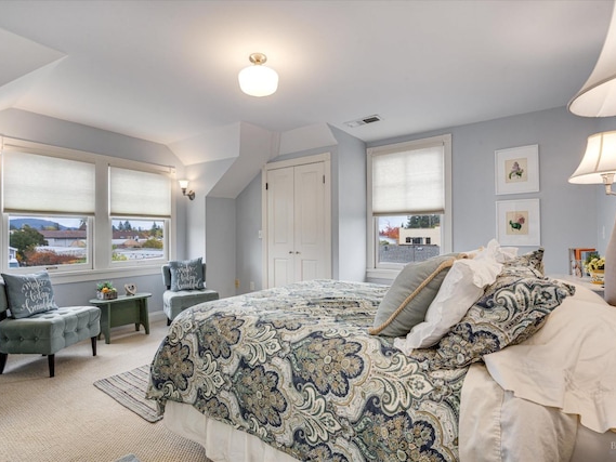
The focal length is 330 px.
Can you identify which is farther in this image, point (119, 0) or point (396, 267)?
point (396, 267)

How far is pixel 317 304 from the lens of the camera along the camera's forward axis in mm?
1939

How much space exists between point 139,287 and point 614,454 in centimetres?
476

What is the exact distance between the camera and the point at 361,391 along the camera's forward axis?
1.19 meters

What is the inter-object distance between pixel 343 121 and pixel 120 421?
11.5ft

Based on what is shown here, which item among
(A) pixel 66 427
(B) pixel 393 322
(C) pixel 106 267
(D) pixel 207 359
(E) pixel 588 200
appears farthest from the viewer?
(C) pixel 106 267

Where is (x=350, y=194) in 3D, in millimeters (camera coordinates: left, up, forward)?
(-556, 486, 4382)

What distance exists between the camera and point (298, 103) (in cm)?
341

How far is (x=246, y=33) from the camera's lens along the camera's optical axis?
221 cm

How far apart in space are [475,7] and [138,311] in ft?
14.2

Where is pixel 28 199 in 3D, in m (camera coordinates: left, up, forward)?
(3.02, 0.34, 3.52)

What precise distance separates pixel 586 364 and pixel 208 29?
2535mm

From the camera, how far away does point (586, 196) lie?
3.38m

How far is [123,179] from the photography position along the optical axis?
14.3 ft

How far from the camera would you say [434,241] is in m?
4.27

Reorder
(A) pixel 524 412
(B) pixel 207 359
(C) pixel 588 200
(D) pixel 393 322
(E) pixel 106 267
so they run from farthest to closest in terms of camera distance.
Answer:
(E) pixel 106 267 → (C) pixel 588 200 → (B) pixel 207 359 → (D) pixel 393 322 → (A) pixel 524 412

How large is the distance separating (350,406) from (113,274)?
4.00 meters

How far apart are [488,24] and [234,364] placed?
2.52 meters

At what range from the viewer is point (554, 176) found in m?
3.52

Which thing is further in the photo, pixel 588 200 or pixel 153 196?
pixel 153 196

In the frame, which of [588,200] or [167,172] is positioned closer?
[588,200]

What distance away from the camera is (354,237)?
14.6 ft

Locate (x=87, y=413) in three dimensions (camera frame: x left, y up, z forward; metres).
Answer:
(1.50, -1.24, 2.21)
